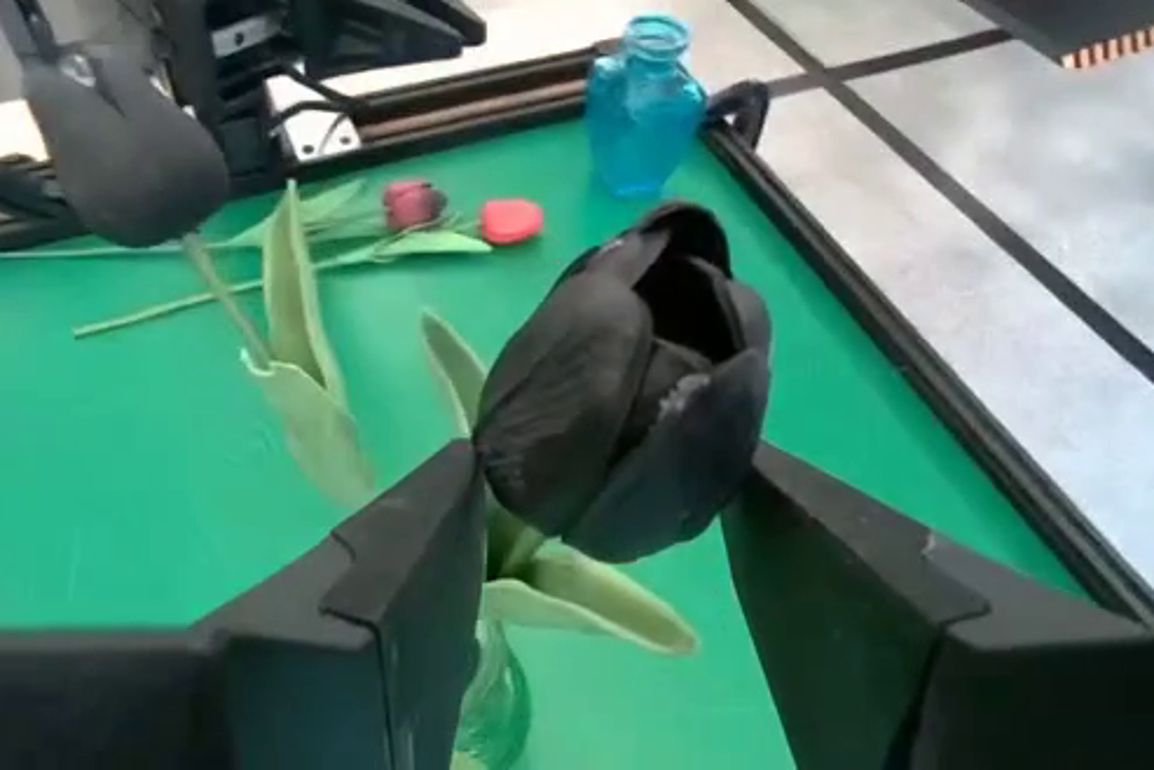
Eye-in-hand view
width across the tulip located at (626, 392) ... 33 mm
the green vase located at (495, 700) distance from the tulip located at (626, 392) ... 251 mm
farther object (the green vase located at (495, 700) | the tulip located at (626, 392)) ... the green vase
